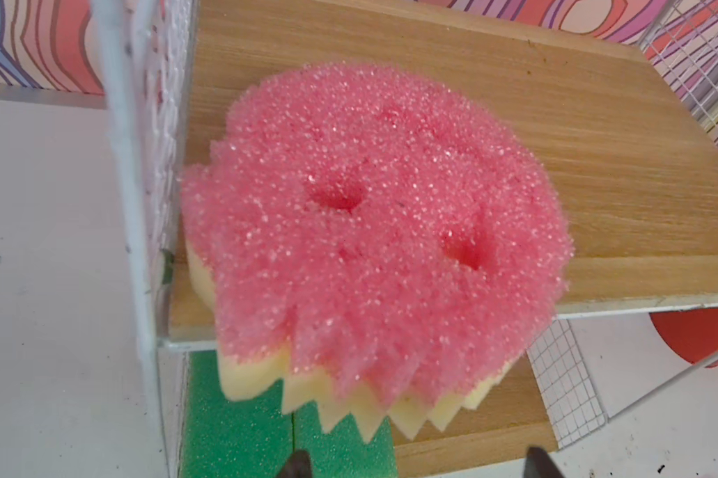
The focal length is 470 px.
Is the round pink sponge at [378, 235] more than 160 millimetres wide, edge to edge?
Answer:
No
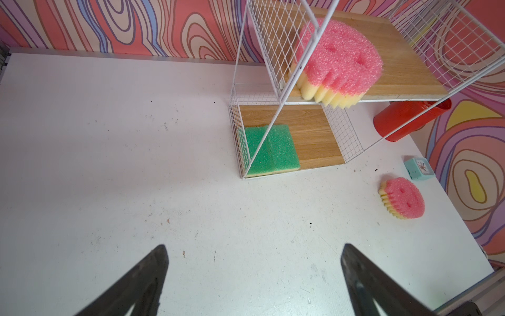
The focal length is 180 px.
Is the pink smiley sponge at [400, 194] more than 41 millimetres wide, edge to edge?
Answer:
Yes
